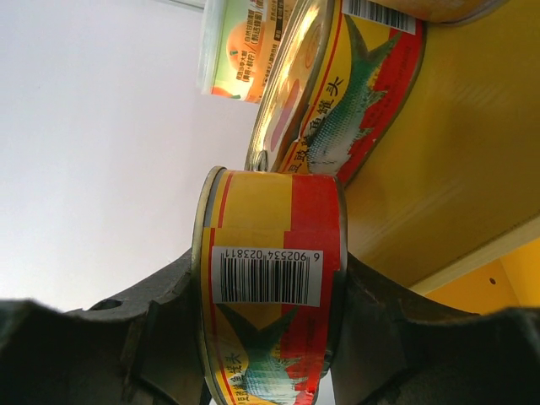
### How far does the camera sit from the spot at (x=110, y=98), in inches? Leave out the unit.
22.9

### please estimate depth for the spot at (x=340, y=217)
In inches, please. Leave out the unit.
3.8

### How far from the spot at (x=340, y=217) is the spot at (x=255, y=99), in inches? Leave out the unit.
6.0

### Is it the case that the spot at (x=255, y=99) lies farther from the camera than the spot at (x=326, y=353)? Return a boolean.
true

